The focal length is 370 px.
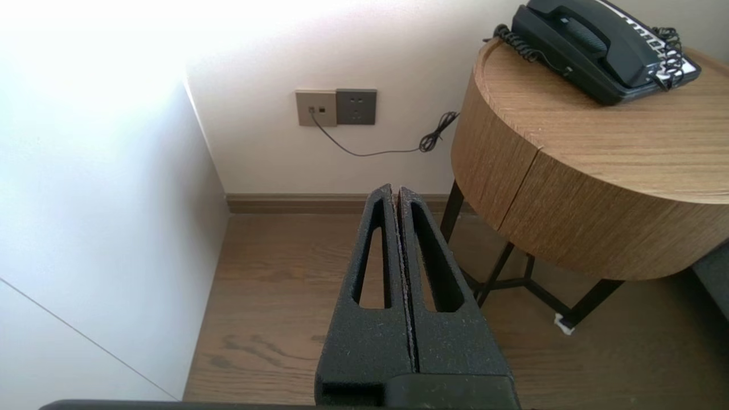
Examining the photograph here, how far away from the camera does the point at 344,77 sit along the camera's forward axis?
76.9 centimetres

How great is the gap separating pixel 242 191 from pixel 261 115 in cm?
27.6

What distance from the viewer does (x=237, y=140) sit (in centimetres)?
89.2

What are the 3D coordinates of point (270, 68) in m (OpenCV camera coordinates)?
(-0.191, -0.289, 0.752)

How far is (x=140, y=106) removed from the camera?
61.4 centimetres

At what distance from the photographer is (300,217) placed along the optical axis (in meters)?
1.098

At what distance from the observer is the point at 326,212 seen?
3.594 feet

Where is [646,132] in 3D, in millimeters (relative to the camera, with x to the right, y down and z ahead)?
(341, -93, 441)

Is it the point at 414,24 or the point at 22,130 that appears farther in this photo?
the point at 414,24

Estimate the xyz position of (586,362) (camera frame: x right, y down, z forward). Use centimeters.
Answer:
(50.5, 34.7, 82.9)

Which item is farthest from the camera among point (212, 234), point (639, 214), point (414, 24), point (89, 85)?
point (212, 234)

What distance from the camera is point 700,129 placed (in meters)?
0.449

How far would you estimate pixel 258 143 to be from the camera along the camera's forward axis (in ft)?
2.960

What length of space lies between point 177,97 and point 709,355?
130.5 centimetres

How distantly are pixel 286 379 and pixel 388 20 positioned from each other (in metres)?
0.764

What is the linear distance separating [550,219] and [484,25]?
1.438ft

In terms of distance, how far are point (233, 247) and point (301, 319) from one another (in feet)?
0.967

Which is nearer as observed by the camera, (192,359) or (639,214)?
(639,214)

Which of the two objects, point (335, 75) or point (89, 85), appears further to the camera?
point (335, 75)

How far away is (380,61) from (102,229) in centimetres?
56.7

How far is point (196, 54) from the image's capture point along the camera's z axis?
2.378 feet

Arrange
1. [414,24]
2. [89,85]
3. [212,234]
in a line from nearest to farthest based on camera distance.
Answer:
[89,85], [414,24], [212,234]

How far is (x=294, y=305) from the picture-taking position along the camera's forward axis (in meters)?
0.916
